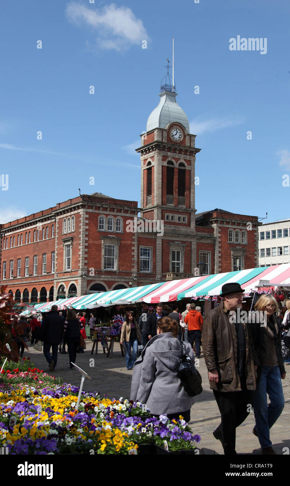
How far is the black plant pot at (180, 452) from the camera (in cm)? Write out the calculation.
Endpoints: (155, 449), (195, 453)
True span ≈ 34.6 cm
Apparent span = √((195 − 155)² + (453 − 449)²) = 40 px
Focal length ≈ 480 px
Depth = focal length × true span ÷ apparent span = 480 × 34.6 ÷ 40 = 415.2 cm
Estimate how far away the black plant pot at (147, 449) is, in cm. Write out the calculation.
Endpoints: (137, 449), (154, 449)
True span ≈ 15.8 cm
Apparent span = 154 − 137 = 17 px
Depth = focal length × true span ÷ apparent span = 480 × 15.8 ÷ 17 = 446.1 cm
